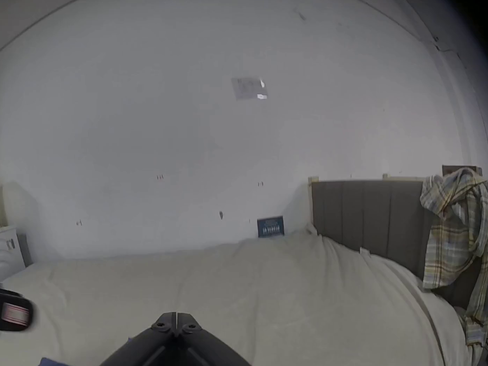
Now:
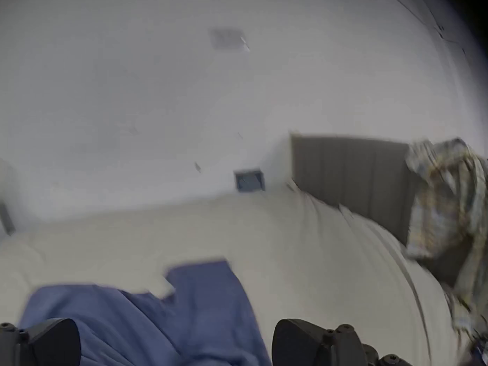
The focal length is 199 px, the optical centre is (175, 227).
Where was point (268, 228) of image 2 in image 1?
[292, 274]
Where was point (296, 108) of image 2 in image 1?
[312, 153]
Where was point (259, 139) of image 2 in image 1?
[279, 185]
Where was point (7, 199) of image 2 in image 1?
[28, 231]
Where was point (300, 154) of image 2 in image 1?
[319, 200]
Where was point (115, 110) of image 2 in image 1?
[142, 155]
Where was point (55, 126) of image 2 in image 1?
[82, 165]
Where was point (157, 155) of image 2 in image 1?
[181, 201]
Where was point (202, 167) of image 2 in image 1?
[225, 214]
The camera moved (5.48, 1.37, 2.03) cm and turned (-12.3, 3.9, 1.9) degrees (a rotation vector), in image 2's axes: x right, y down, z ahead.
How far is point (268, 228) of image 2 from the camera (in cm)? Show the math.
Match in image 1: (292, 274)
Lens distortion: too large to triangulate
Depth ≈ 66.5 cm
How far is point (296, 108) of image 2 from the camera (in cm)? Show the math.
Match in image 1: (312, 153)
Lens distortion: too large to triangulate
Depth ≈ 95.1 cm
